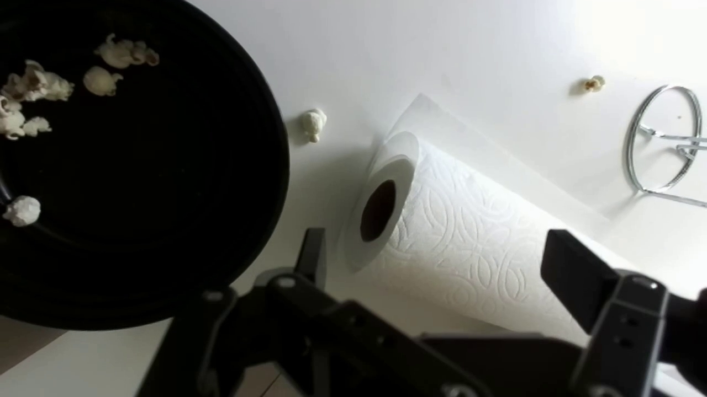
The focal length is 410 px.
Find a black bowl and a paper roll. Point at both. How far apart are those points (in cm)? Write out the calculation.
Black bowl: at (156, 171), depth ≈ 25.7 cm
Paper roll: at (443, 237), depth ≈ 26.3 cm
Difference in the image plane ≈ 18.8 cm
Depth difference = 26.3 - 25.7 = 0.6 cm
Total distance = sqrt(difference in the image plane^2 + depth difference^2) = sqrt(18.8^2 + 0.6^2) = 18.8 cm
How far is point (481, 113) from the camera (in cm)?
35.2
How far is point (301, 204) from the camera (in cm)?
30.5
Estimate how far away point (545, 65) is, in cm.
36.7
